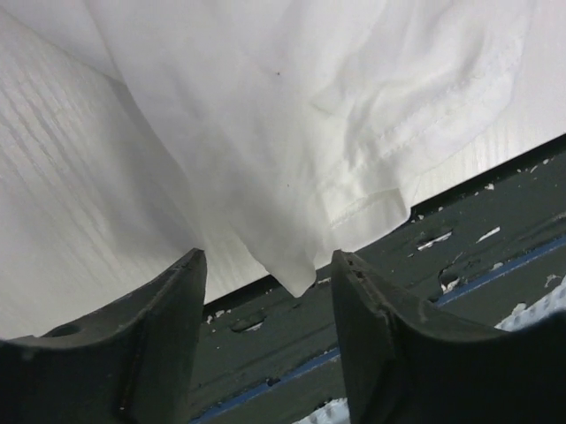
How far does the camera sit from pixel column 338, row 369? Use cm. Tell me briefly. About 20.9 cm.
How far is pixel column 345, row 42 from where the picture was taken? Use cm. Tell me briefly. Roughly 12.6 cm from the viewpoint.
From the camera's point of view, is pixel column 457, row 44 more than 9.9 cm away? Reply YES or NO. YES.
